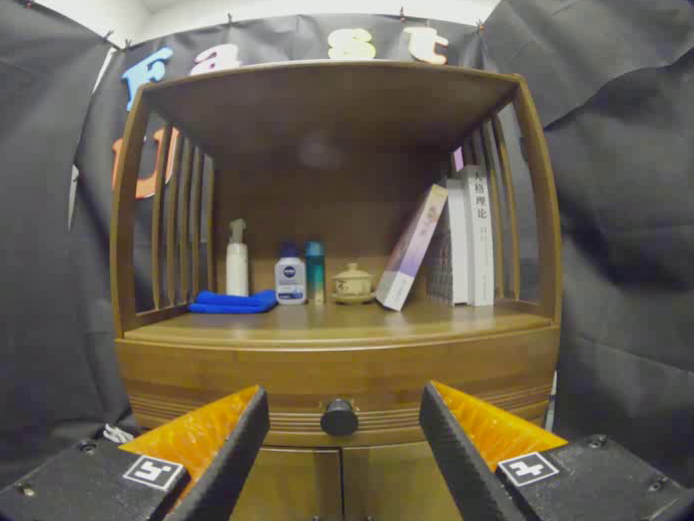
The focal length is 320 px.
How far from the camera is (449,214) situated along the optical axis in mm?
584

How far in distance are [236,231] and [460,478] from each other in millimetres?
701

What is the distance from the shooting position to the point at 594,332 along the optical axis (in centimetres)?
73.4

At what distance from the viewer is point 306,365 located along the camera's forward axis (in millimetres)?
321

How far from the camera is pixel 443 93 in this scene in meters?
0.444

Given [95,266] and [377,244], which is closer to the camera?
[377,244]

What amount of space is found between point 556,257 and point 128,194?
1.931 ft

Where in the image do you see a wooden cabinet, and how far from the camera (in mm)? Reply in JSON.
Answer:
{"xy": [335, 368], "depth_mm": 322}

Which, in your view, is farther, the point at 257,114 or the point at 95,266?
the point at 95,266

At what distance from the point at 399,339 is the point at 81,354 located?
4.668 feet

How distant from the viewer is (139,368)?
307 mm

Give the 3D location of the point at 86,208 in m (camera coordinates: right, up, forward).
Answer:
(-1.184, 0.272, 1.087)

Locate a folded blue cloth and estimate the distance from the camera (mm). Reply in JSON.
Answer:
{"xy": [232, 302], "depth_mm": 573}

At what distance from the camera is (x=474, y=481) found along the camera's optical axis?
6.8cm

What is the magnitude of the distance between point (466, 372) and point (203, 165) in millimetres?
731

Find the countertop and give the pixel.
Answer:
(335,322)

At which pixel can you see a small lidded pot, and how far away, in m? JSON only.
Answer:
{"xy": [353, 283], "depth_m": 0.676}

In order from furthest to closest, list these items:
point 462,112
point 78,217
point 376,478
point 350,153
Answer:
point 78,217 > point 350,153 > point 462,112 > point 376,478

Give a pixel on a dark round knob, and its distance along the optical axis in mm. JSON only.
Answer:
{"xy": [339, 418], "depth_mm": 288}

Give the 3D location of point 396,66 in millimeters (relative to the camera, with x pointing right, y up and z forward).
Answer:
(70, 316, 375)

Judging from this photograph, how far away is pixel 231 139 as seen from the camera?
60.9 centimetres

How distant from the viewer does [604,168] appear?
67.7 cm

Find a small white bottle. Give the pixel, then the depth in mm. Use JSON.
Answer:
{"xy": [291, 276], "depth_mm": 665}
